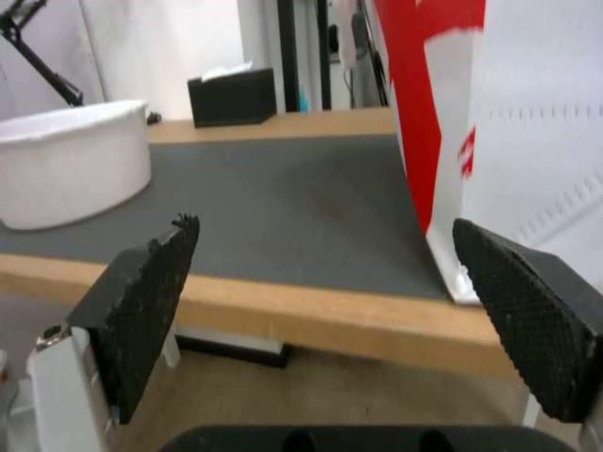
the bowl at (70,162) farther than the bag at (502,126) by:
17.9 centimeters.
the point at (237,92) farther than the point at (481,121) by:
58.1 centimeters.
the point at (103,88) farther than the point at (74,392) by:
96.2 centimeters.
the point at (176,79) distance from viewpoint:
95.4 centimeters.
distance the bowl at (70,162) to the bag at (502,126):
44.7 centimeters.
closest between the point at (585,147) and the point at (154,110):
The point at (585,147).
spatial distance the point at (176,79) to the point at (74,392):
102.7 centimeters.
